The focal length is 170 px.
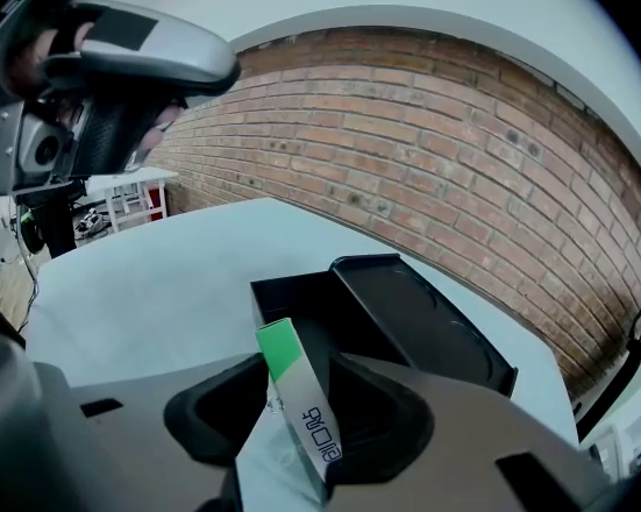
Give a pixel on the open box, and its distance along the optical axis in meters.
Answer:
[279, 296], 0.202 meters

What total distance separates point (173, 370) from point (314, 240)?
378mm

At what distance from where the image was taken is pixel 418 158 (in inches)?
17.48

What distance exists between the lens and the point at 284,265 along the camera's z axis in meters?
0.324

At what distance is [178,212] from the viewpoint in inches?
51.67

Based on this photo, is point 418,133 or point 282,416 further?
point 418,133

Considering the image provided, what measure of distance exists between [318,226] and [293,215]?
9.6 centimetres

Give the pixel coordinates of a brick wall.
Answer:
(455, 148)

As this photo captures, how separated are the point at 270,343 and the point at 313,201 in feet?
2.048

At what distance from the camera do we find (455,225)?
1.482ft

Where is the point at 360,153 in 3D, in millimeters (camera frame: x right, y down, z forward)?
(128, -324, 515)

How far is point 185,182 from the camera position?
1.091 m

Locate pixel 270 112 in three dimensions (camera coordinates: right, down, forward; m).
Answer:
(-0.189, -0.593, 0.596)

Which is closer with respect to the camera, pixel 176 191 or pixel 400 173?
pixel 400 173

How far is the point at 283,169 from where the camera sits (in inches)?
26.18

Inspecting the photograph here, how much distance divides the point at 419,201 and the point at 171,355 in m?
0.633

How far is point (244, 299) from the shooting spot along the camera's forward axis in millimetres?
236

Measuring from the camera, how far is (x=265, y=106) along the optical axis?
59.4 cm
